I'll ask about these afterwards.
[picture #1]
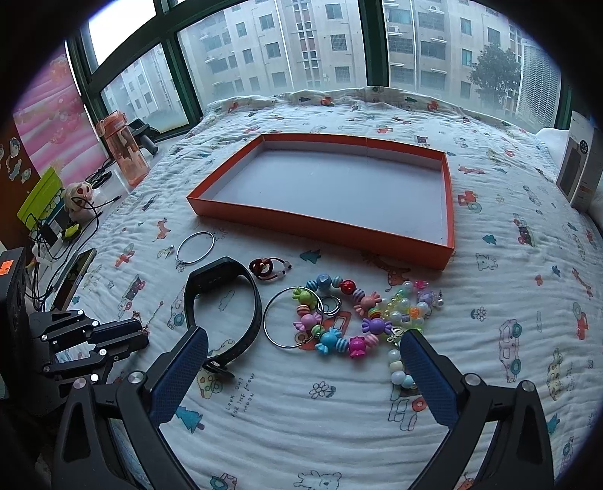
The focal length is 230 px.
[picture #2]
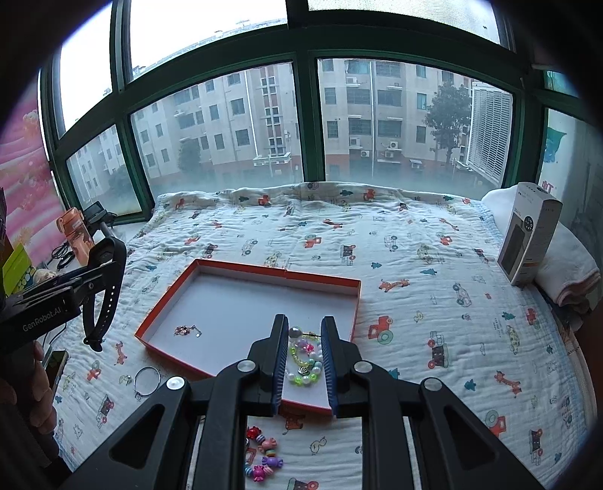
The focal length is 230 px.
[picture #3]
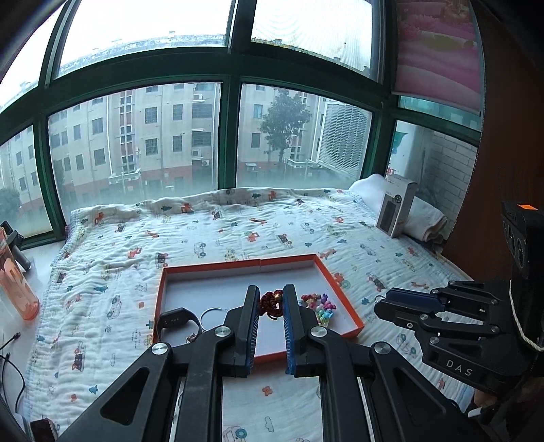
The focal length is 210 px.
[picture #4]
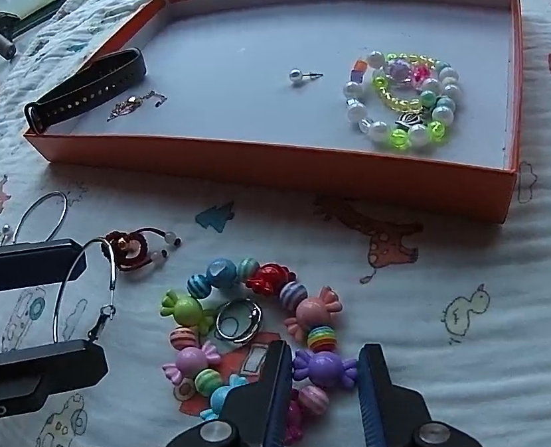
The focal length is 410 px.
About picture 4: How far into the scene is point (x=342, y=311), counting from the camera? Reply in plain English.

The image puts point (x=342, y=311) at a depth of 5.5 inches.

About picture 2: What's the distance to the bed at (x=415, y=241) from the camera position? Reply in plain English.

The image puts the bed at (x=415, y=241) at a depth of 17.0 inches.

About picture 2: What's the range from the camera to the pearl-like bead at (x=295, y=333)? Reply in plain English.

Seen from the camera, the pearl-like bead at (x=295, y=333) lies at a depth of 11.8 inches.

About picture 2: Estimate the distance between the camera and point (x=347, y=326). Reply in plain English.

The depth of point (x=347, y=326) is 12.0 inches.

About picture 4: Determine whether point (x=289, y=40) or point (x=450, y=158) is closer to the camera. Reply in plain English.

Of point (x=289, y=40) and point (x=450, y=158), the lower depth value goes to point (x=450, y=158).

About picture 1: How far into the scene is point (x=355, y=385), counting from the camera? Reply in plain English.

The camera is separated from point (x=355, y=385) by 5.4 inches.

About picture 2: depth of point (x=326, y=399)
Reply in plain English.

Along the camera's viewing axis, point (x=326, y=399) is 8.9 inches out.

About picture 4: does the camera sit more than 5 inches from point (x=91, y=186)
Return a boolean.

True

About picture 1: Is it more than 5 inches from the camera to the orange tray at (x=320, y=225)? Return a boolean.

True

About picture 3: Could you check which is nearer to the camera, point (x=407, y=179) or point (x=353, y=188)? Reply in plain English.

Out of point (x=407, y=179) and point (x=353, y=188), closest to the camera is point (x=407, y=179).

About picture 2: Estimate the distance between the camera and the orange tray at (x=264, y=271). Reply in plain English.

Along the camera's viewing axis, the orange tray at (x=264, y=271) is 15.0 inches out.

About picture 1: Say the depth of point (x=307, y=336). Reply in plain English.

From the lens, point (x=307, y=336) is about 6.5 inches away.

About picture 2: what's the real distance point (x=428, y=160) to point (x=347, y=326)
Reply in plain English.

A string stretched from point (x=428, y=160) to point (x=347, y=326) would measure 20.1 inches.

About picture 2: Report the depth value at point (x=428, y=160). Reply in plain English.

From the look of it, point (x=428, y=160) is 20.6 inches from the camera.

